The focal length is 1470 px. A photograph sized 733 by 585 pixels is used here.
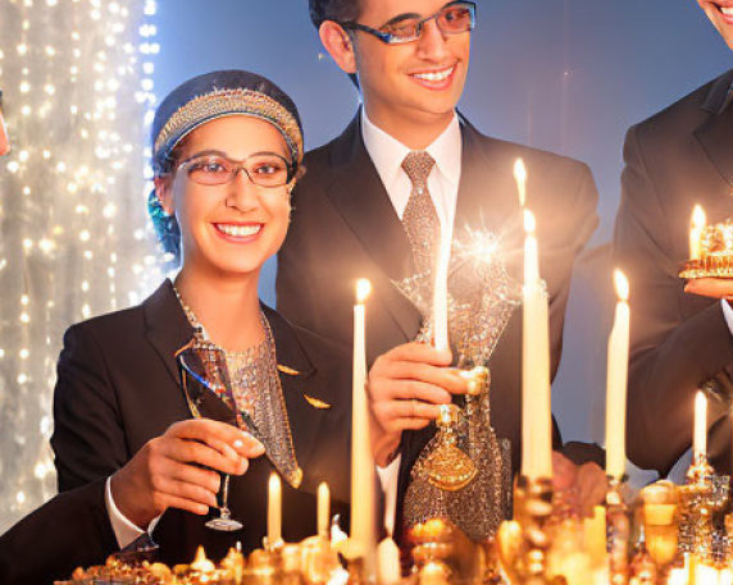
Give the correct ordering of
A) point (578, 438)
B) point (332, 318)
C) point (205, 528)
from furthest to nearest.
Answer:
point (578, 438), point (332, 318), point (205, 528)

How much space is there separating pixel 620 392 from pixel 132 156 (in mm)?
5533

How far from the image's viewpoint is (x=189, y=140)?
3679 millimetres

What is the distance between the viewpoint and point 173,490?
2.65 meters

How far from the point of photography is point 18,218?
276 inches

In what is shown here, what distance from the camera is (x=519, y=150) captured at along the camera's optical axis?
14.4ft

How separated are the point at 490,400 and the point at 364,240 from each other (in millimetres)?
581

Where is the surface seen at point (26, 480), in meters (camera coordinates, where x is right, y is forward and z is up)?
(-1.63, 7.03, -0.90)

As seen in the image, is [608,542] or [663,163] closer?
[608,542]

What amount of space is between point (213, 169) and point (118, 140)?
3.71 m

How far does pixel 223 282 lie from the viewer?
3704 mm

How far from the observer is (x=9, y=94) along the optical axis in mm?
6898

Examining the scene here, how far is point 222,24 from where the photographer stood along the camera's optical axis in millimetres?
5743

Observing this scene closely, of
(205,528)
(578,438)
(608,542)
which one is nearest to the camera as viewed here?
(608,542)

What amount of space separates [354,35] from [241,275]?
885mm

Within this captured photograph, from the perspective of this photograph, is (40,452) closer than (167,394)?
No

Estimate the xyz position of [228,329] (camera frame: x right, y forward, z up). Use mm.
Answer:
(-349, 3719, -94)

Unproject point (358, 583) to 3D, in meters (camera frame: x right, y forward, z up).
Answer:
(-0.01, 2.12, -0.42)

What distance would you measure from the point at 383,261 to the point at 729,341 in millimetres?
982

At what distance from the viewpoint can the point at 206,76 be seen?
3.74 meters

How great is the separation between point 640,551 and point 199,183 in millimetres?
1729

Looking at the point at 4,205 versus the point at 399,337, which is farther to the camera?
the point at 4,205

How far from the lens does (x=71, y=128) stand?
23.3 feet
